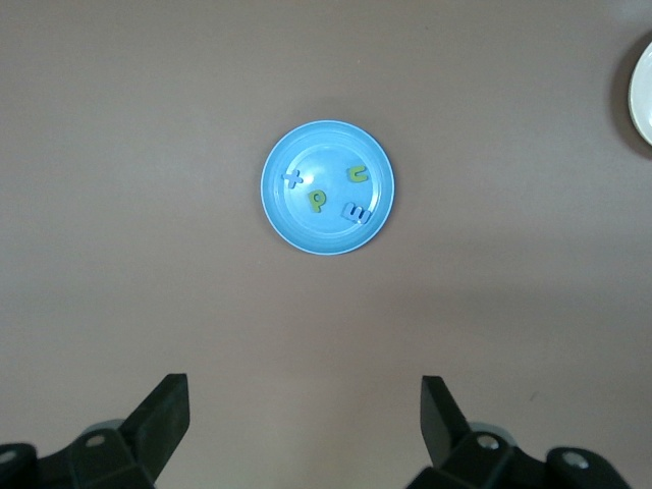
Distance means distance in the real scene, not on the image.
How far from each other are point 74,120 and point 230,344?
431 mm

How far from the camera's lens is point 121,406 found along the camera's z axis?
26.37 inches

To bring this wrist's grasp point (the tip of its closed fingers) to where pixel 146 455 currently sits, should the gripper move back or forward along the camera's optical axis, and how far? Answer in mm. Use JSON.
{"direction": "back", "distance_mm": 47}

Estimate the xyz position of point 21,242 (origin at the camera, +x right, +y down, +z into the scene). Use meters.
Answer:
(-0.502, -0.010, 0.639)

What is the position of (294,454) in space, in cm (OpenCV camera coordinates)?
(-5.8, 35.1, 66.9)

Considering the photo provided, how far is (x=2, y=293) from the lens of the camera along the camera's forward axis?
652mm

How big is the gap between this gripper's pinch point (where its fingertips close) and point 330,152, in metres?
0.484

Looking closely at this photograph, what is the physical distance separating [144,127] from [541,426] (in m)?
0.802

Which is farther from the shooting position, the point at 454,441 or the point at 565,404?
the point at 565,404

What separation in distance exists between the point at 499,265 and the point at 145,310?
577mm

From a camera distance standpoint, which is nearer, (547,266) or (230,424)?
(547,266)

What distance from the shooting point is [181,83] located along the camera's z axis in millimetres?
599

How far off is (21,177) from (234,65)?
386 mm

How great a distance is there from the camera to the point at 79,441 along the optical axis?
0.342 ft

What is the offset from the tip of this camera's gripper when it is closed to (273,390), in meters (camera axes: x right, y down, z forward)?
(-0.083, 0.174, 0.493)

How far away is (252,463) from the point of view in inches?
26.55

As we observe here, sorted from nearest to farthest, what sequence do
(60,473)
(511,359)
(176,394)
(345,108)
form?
(60,473) → (176,394) → (345,108) → (511,359)

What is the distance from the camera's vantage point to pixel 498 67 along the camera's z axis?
58.1 centimetres

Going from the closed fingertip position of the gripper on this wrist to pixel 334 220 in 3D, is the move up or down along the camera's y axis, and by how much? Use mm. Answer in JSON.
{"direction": "up", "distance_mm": 106}

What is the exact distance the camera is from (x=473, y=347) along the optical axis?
2.088 ft

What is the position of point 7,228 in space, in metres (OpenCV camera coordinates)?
(-0.523, -0.033, 0.637)

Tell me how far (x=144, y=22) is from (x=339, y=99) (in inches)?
12.50

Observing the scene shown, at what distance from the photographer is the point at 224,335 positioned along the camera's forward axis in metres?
0.648

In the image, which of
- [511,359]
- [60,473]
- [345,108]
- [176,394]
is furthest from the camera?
[511,359]

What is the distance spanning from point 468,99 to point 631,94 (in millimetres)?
228

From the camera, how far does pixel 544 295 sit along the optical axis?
0.623 metres
